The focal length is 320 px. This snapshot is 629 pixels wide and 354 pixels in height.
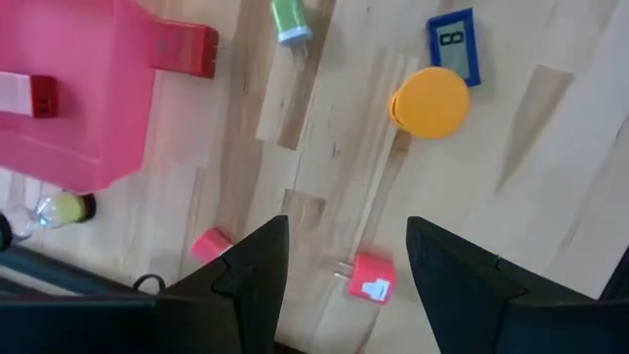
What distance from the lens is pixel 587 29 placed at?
10.15 inches

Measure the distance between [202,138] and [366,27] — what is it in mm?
195

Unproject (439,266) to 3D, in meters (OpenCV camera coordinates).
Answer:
(0.032, 0.022, 0.081)

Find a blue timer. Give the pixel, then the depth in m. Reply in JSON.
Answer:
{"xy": [454, 44], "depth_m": 0.266}

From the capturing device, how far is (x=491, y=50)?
10.72 inches

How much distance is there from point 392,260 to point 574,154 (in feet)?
0.62

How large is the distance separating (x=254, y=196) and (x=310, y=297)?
0.13 metres

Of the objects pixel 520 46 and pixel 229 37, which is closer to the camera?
pixel 520 46

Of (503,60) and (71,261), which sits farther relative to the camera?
(71,261)

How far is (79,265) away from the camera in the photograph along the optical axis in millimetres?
395

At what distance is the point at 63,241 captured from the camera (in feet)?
1.28

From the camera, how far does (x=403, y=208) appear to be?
0.31 m

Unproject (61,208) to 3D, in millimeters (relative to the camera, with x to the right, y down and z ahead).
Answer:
(-280, 32, 346)

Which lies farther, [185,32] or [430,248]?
[185,32]

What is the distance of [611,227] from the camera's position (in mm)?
284

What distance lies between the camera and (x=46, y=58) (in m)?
0.34

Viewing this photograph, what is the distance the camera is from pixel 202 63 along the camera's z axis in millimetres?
294

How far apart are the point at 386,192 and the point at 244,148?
0.15 m

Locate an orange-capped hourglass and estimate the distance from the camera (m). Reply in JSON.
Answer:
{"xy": [429, 101], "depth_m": 0.198}
